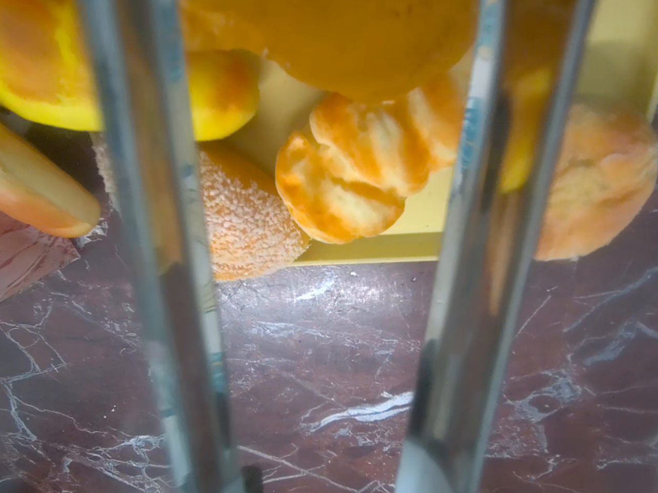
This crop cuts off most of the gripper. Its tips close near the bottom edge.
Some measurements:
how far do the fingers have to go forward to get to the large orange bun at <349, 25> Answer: Roughly 4.4 cm.
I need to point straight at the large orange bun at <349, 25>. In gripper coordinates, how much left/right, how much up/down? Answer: Right: 0.4 cm, up: 10.3 cm.
